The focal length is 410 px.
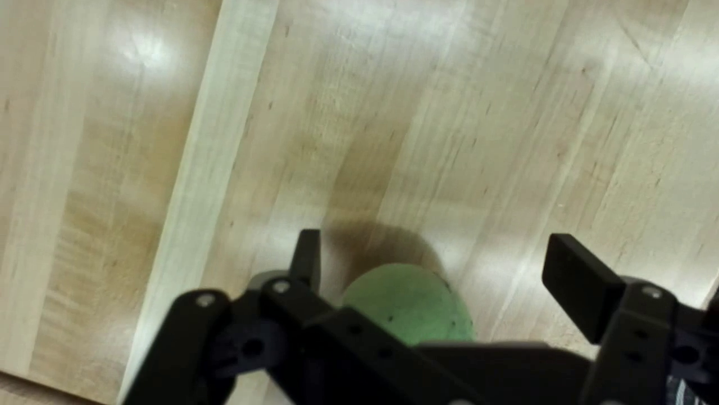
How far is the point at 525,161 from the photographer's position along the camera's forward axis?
0.21 metres

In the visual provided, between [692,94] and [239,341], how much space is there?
237 mm

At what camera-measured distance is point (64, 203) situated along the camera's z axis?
21.9cm

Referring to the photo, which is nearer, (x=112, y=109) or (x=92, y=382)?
(x=112, y=109)

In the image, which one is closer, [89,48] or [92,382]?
[89,48]

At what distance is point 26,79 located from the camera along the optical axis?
20.9 centimetres

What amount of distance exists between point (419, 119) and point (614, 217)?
0.12 meters

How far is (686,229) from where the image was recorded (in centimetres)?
21.6

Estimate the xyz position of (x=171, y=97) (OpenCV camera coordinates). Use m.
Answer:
(-0.096, -0.053, 0.209)

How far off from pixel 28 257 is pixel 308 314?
20.7 cm

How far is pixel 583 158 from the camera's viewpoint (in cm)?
21.1

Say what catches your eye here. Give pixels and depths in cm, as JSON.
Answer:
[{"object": "green ball", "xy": [404, 304], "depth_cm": 16.7}]

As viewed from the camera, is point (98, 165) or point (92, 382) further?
point (92, 382)

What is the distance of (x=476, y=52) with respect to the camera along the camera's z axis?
20.5 cm

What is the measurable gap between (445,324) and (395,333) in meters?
0.02

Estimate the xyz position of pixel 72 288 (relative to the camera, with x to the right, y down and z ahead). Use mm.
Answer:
(-157, 47, 226)

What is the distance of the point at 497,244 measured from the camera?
0.720 feet

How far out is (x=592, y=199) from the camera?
0.704 ft
